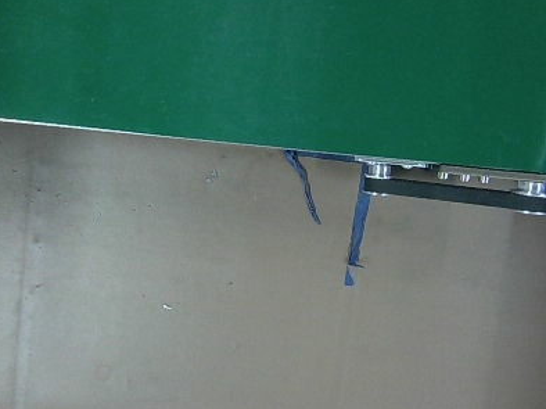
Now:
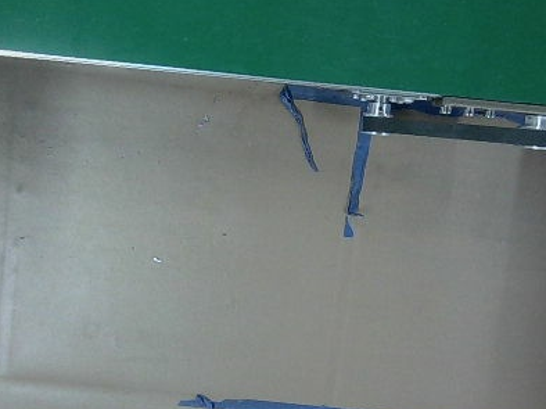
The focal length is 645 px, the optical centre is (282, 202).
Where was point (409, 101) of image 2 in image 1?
[408, 167]
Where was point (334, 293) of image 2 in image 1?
[335, 338]
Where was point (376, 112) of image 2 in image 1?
[377, 175]
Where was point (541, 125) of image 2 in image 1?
[532, 191]
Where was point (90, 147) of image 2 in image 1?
[104, 201]
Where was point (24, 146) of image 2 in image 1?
[40, 199]
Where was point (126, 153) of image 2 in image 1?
[138, 206]
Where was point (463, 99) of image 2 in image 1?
[459, 167]
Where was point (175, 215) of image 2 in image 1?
[184, 265]
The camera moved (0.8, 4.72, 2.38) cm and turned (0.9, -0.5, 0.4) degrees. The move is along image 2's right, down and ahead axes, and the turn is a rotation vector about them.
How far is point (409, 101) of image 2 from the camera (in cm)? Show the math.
Same point in image 1: (408, 167)
Lens distortion: small
Corrected for the turn = (408, 167) rotated by (-0.9, 0.5, -0.4) degrees = (414, 176)
Shift in y = 176 − 101 = 75 px
Pixels from centre = 176 − 202 = -26 px
Depth = (focal length × move down − pixels from centre × move ahead) ÷ shift = (645 × 4.72 − (-26) × 2.38) ÷ 75 = (3044.4 − (-61.88)) ÷ 75 = 3106.28 ÷ 75 = 41.4 cm
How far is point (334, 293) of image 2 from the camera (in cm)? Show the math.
Same point in image 1: (335, 338)
Lens distortion: small
Corrected for the turn = (335, 338) rotated by (-0.9, 0.5, -0.4) degrees = (342, 348)
Shift in y = 348 − 293 = 55 px
Pixels from centre = 348 − 202 = 146 px
Depth = (focal length × move down − pixels from centre × move ahead) ÷ shift = (645 × 4.72 − 146 × 2.38) ÷ 55 = (3044.4 − 347.48) ÷ 55 = 2696.92 ÷ 55 = 49.0 cm
